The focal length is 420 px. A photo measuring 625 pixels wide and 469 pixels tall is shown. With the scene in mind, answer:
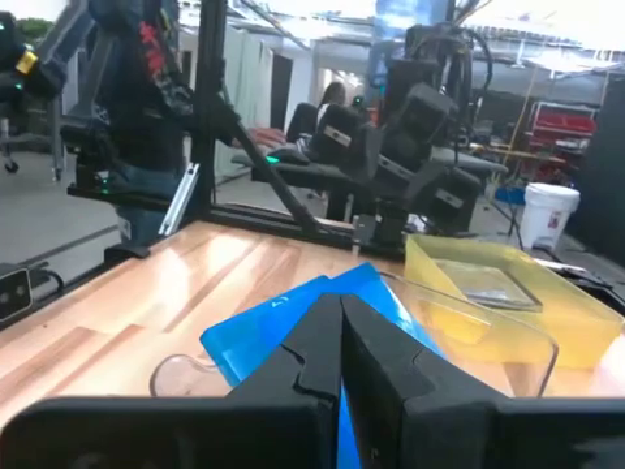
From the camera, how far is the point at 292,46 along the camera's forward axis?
4.087 m

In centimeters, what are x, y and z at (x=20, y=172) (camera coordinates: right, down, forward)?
(-286.2, -60.5, 401.6)

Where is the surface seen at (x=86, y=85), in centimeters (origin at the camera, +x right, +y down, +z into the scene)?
(-41.5, -27.3, 76.0)

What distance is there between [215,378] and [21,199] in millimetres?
3697

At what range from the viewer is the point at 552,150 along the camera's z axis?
4.156 meters

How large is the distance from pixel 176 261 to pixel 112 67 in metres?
0.413

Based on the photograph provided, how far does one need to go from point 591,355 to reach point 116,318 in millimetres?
533

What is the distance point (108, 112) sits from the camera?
79.5cm

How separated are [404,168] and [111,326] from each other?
1.151 ft

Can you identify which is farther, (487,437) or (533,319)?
(533,319)

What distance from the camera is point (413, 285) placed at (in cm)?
63.3

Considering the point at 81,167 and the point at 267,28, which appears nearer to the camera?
the point at 81,167

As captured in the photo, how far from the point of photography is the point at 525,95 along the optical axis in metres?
4.059

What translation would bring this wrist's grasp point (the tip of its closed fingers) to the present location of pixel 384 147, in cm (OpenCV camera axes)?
(7.1, -11.3, 35.2)

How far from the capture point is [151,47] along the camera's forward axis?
2.415 feet

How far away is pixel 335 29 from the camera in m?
3.996

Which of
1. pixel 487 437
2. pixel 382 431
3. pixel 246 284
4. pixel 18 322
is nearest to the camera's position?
pixel 487 437

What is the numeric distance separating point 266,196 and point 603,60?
4214 mm

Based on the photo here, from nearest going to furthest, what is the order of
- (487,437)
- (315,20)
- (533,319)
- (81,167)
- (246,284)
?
(487,437) → (533,319) → (246,284) → (81,167) → (315,20)

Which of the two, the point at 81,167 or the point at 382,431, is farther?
the point at 81,167

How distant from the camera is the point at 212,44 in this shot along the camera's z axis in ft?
2.383

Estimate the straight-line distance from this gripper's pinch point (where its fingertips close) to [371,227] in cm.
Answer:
68.0

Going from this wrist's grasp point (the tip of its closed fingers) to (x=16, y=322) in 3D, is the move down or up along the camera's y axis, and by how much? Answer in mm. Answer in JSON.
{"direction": "down", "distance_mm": 68}

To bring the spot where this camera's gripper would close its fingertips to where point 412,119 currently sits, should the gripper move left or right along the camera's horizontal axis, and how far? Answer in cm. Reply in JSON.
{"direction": "right", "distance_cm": 9.8}

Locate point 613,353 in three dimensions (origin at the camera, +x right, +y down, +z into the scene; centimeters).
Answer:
(38.2, 15.1, 54.4)

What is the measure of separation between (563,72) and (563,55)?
14.7 cm

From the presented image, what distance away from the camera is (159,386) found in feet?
1.164
